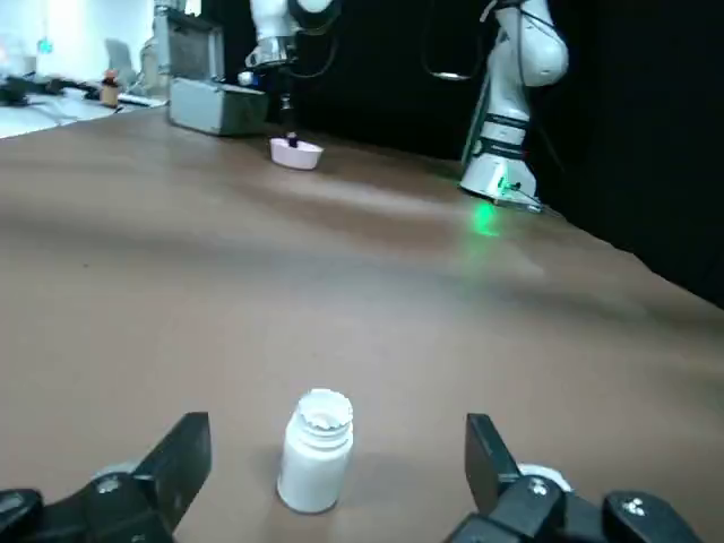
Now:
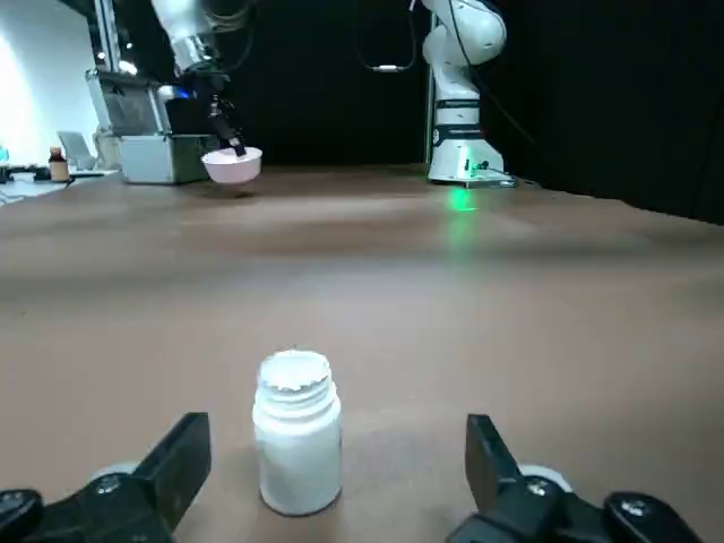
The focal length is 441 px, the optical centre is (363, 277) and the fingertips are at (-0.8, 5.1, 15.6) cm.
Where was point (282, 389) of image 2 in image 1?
[314, 426]
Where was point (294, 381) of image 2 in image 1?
[324, 420]
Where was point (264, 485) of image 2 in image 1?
[280, 484]
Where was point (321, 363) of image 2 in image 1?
[346, 408]
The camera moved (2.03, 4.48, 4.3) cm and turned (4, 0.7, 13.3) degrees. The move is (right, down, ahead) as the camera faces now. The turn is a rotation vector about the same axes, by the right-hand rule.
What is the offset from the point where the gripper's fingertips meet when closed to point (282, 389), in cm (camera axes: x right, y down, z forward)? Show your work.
In image 1: (314, 426)
Lens distortion: small
With the camera's turn undone = (314, 426) rotated by (-4, -0.7, -13.3) degrees = (347, 469)
Disparity in y = 469 - 389 = 80 px
Pixels from centre = 469 - 277 = 192 px
Depth = (focal length * move down - pixels from centre * move ahead) / disparity = (441 * 4.48 - 192 * 4.3) / 80 = (1975.68 - 825.6) / 80 = 1150.08 / 80 = 14.4 cm
Right of the camera = (x - centre x) * depth / focal length = (282 - 363) * 14.4 / 441 = -2.6 cm
Down from the camera = (y - centre y) * depth / focal length = (389 - 277) * 14.4 / 441 = 3.7 cm
From the fingertips = (right, down, depth) - fingertips = (-2.6, 3.7, 14.4) - (-0.8, 5.1, 15.6) = (-1.8, -1.4, -1.2) cm
Would the fingertips close on that exact spot? maybe
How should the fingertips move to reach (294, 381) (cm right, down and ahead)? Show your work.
In image 1: (324, 420)
Lens distortion: small
With the camera's turn undone = (324, 420) rotated by (-4, -0.7, -13.3) degrees = (356, 461)
Disparity in y = 461 - 381 = 80 px
Pixels from centre = 461 - 277 = 184 px
Depth = (focal length * move down - pixels from centre * move ahead) / disparity = (441 * 4.48 - 184 * 4.3) / 80 = (1975.68 - 791.2) / 80 = 1184.48 / 80 = 14.8 cm
Right of the camera = (x - centre x) * depth / focal length = (294 - 363) * 14.8 / 441 = -2.3 cm
Down from the camera = (y - centre y) * depth / focal length = (381 - 277) * 14.8 / 441 = 3.5 cm
From the fingertips = (right, down, depth) - fingertips = (-2.3, 3.5, 14.8) - (-0.8, 5.1, 15.6) = (-1.5, -1.6, -0.8) cm
Would the fingertips close on that exact spot? maybe
